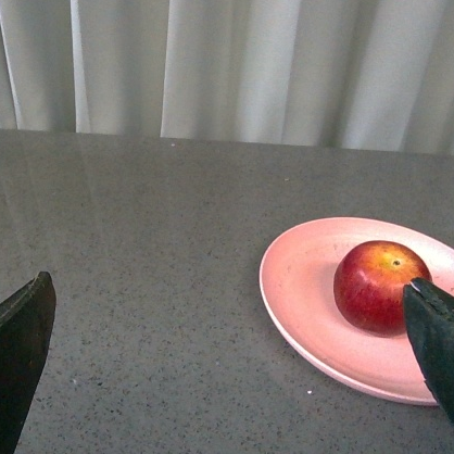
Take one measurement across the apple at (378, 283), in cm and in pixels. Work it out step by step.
True span ≈ 8.1 cm
Edges: (356, 326), (400, 244)
Span in the image = sqrt((400 - 356)^2 + (326 - 244)^2) = 93 px
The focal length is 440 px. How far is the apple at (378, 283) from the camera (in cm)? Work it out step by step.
Distance = focal length * true span / span in the image = 440 * 8.1 / 93 = 38.3 cm
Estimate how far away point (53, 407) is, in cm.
32.8
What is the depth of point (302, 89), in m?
0.682
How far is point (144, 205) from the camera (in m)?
0.574
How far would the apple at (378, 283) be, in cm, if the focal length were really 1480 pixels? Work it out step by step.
Distance = focal length * true span / span in the image = 1480 * 8.1 / 93 = 128.9 cm
